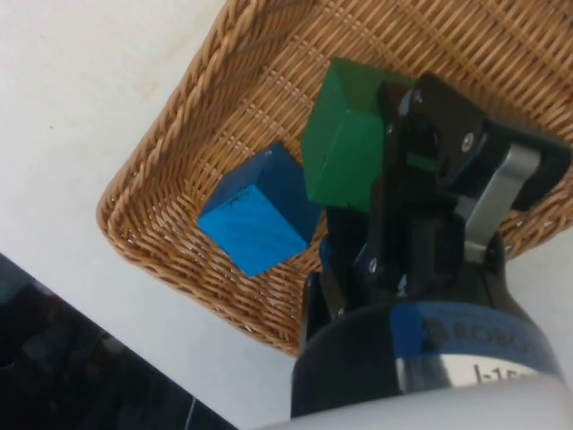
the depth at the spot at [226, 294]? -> 14.5 in
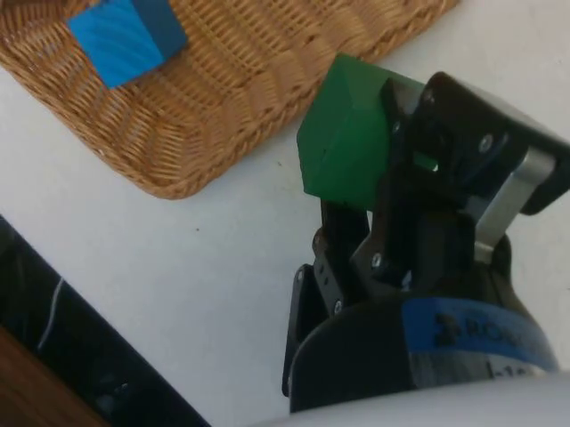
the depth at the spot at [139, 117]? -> 17.3 in
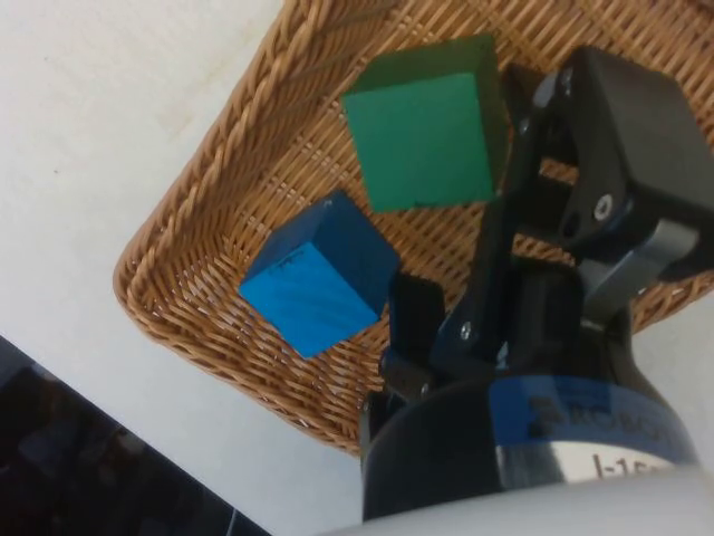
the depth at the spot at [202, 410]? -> 19.1 in
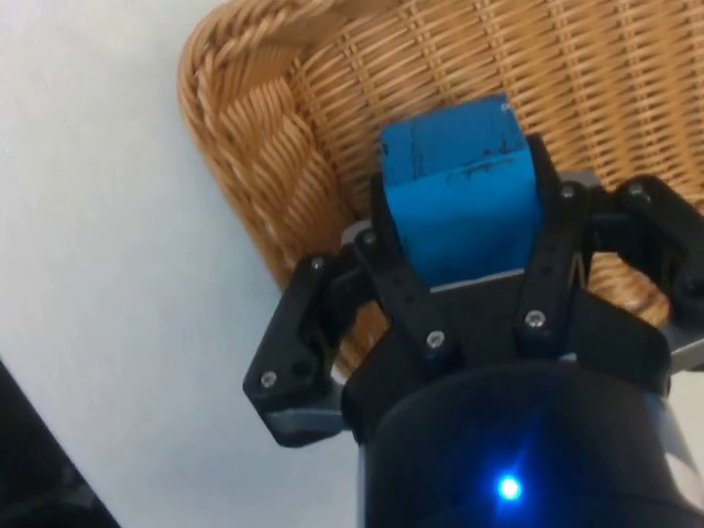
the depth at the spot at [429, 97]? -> 11.3 in
